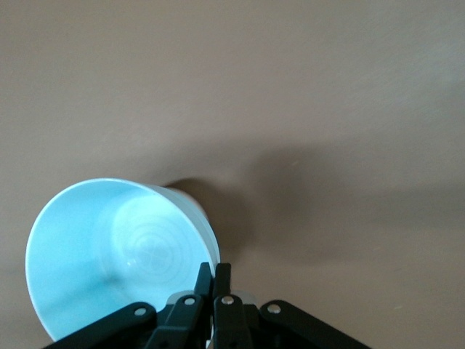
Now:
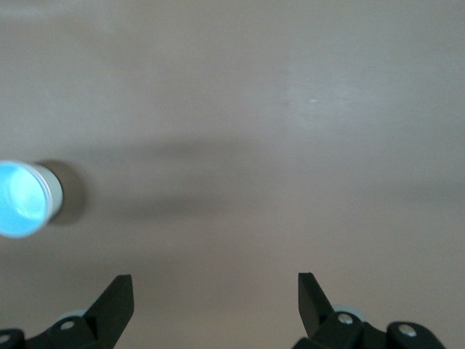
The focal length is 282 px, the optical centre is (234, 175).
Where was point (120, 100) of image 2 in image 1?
[301, 72]
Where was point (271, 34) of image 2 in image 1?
out of view
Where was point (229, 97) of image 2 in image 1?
out of view
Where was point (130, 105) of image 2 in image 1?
[319, 78]
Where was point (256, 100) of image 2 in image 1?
out of view
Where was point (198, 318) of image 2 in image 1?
out of view
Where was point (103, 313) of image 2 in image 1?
on the gripper
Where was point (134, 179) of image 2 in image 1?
[329, 210]
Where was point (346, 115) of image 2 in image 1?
out of view
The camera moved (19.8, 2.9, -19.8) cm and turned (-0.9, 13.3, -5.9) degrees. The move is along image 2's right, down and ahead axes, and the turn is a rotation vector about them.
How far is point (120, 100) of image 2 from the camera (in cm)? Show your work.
Match in image 1: (301, 72)
Lens distortion: small
With the camera's turn undone = (301, 72) rotated by (0.9, -13.3, 5.9) degrees = (245, 74)
Disparity in x = 245 − 120 = 125 px
Pixels from centre = 245 − 234 = 11 px
Depth = (focal length × move right − pixels from centre × move ahead) ÷ disparity = (282 × 19.8 − 11 × (-19.8)) ÷ 125 = (5583.6 − (-217.8)) ÷ 125 = 5801.4 ÷ 125 = 46.4 cm
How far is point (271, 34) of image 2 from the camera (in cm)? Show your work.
Match in image 1: out of view, so can't triangulate
Estimated depth ≈ 42.7 cm
